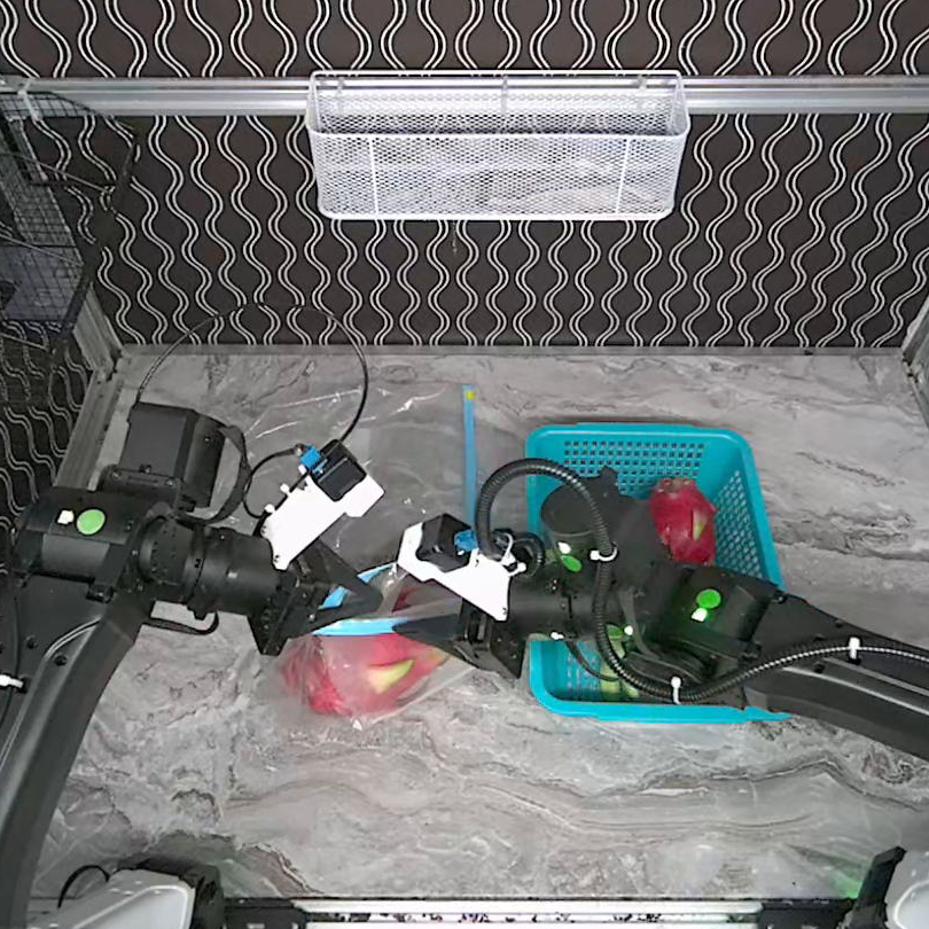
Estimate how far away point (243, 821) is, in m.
0.83
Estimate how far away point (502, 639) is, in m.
0.64
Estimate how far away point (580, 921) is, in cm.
78.6
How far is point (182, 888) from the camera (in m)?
0.65
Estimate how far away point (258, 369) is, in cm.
119.9
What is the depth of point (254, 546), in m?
0.60
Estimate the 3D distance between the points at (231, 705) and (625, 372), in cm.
67.8
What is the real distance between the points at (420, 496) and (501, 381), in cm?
22.9
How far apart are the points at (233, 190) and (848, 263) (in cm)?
81.5
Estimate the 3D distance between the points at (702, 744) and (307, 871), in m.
0.41
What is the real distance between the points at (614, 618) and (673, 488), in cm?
44.6
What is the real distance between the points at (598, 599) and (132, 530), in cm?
29.0
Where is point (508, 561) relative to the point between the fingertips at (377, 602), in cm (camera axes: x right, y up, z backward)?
10.0, 4.4, 8.0
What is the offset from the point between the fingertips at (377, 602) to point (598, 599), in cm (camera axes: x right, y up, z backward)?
15.7, 2.4, 11.6
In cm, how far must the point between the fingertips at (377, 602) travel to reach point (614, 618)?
20.3
